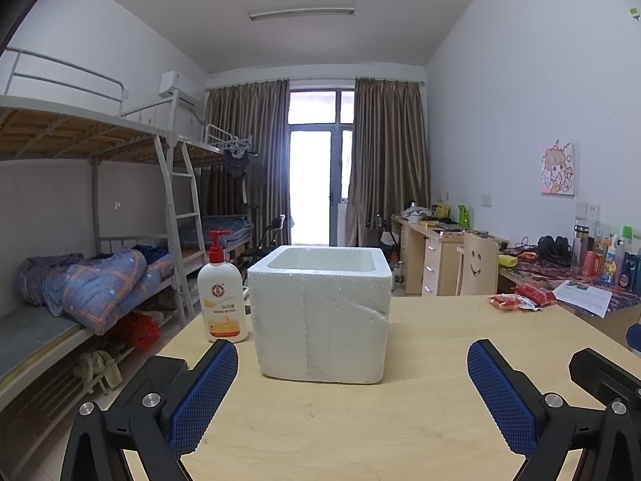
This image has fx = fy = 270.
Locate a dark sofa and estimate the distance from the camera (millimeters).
I can't find the dark sofa in this picture.

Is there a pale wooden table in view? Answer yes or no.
Yes.

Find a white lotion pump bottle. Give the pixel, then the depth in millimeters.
(222,292), 401 mm

